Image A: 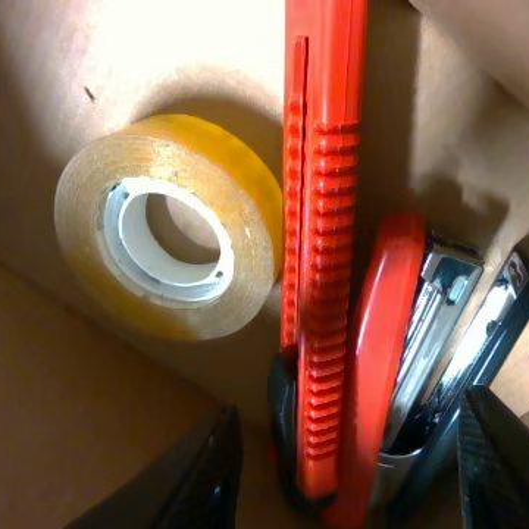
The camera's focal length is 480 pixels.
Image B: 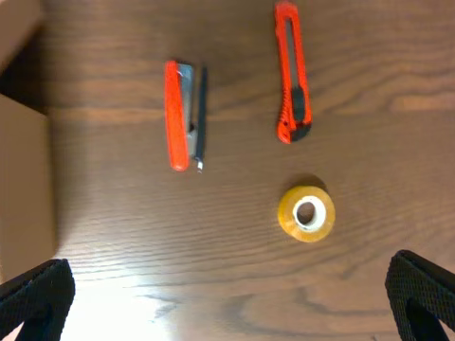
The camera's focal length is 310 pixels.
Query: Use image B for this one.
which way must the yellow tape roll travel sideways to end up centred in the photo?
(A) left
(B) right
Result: A
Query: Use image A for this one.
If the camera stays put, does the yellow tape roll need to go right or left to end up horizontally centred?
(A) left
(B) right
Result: B
